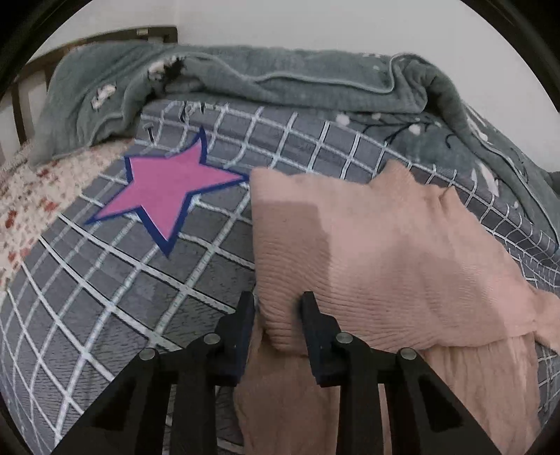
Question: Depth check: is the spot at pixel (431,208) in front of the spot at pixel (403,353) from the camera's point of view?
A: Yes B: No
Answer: B

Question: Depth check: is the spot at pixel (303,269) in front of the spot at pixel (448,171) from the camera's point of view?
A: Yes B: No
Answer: A

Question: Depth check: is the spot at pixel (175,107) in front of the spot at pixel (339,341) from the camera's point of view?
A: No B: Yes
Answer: A

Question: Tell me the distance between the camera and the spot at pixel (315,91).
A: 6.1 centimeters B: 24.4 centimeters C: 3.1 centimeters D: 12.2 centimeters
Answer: B

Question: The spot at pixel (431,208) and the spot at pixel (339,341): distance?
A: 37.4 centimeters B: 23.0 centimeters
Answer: B

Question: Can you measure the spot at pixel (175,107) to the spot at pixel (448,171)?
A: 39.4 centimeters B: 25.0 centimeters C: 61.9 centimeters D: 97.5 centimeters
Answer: A

